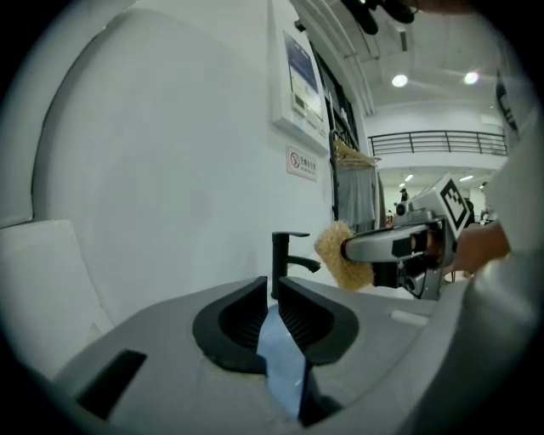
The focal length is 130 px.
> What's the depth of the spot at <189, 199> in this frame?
9.4in
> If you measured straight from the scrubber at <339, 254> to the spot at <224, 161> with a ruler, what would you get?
12.2in
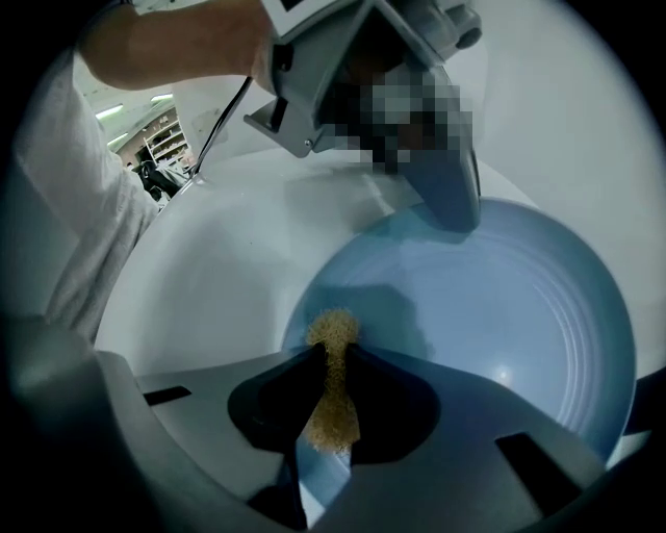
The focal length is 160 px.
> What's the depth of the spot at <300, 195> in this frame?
5.7in
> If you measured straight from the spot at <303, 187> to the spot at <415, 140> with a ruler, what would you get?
4.6in
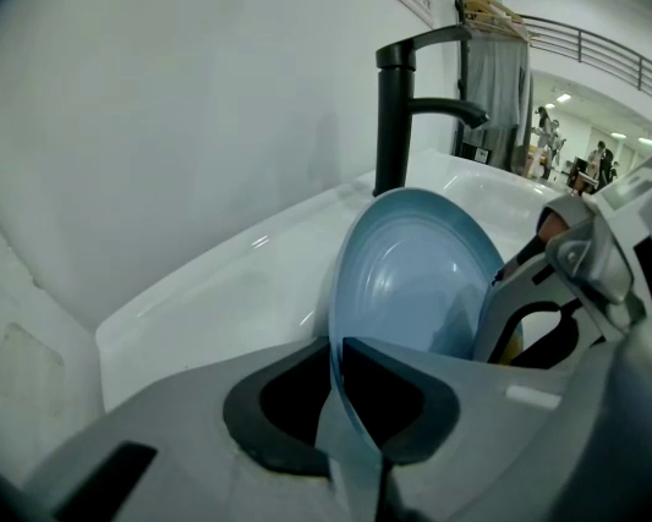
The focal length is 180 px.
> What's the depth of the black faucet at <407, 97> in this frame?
5.6in
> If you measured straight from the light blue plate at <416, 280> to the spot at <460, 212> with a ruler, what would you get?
3.7in
